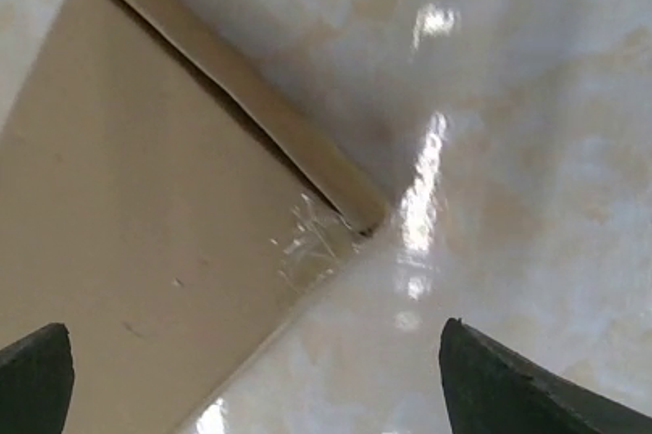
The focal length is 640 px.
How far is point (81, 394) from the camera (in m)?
0.28
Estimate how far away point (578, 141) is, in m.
0.20
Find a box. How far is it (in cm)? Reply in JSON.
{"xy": [157, 210], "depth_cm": 22.7}
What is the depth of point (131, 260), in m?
0.24
